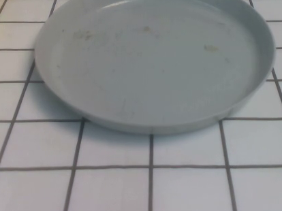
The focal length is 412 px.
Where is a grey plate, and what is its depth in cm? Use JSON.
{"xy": [157, 51], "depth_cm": 35.8}
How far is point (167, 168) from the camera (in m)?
0.270
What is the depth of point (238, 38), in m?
0.371
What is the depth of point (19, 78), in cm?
33.3
